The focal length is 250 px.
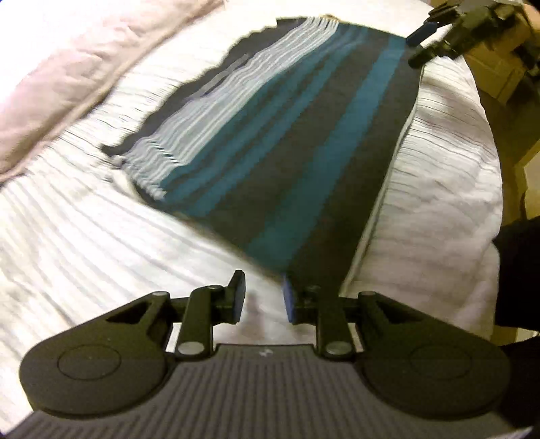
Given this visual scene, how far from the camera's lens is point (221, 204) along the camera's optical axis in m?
0.202

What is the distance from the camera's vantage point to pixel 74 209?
0.226 metres

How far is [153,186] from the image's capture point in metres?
0.220

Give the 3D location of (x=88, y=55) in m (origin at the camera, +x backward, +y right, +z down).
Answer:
(-0.300, -0.331, -0.305)

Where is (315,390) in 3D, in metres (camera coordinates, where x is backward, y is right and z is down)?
(-0.046, 0.010, 0.037)

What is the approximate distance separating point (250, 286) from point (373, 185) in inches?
5.01

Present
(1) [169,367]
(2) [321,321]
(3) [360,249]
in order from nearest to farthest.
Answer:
(1) [169,367] < (2) [321,321] < (3) [360,249]

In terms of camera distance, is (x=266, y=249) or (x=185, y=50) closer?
(x=266, y=249)

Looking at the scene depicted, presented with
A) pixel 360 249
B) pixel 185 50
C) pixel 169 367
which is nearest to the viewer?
pixel 169 367

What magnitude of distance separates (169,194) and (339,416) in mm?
215

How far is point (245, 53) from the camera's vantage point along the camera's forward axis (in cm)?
30.6

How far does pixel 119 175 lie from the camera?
0.770 feet

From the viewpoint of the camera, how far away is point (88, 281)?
19.3 centimetres

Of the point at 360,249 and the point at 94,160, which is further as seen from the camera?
the point at 94,160

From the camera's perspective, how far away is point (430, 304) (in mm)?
168

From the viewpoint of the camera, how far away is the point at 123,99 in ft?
0.982

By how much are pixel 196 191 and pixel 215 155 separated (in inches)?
1.54

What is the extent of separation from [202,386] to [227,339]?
0.430 ft

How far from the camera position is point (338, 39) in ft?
0.999

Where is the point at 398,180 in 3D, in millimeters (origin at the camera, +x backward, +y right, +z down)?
(-217, 123, -39)

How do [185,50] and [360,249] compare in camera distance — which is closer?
[360,249]

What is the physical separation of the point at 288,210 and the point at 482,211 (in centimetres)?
21.1

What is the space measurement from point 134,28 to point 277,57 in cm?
34.0
